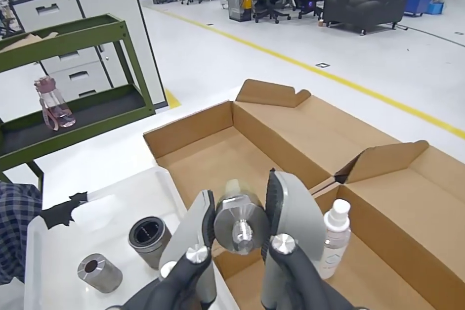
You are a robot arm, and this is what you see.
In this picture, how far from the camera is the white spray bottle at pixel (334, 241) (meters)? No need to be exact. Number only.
0.25
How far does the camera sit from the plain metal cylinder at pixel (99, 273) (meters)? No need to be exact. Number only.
0.30
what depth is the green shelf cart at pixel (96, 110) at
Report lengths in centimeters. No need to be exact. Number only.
109
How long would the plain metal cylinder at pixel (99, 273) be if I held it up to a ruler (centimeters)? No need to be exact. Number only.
6
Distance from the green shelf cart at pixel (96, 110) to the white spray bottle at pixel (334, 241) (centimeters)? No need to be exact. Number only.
124
